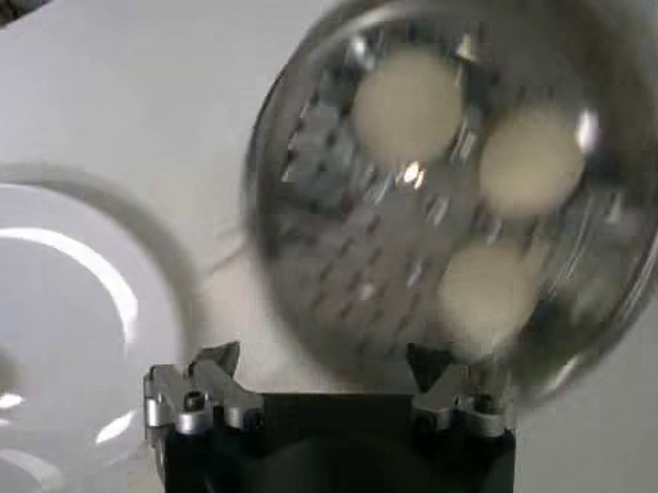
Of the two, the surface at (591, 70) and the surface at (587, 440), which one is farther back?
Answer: The surface at (587, 440)
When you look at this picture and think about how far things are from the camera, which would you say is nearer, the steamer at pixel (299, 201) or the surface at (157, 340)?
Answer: The steamer at pixel (299, 201)
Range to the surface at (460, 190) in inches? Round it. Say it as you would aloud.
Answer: Fourteen inches
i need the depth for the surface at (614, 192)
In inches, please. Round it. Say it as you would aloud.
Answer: Fourteen inches
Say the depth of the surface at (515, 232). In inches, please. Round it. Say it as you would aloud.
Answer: Fourteen inches
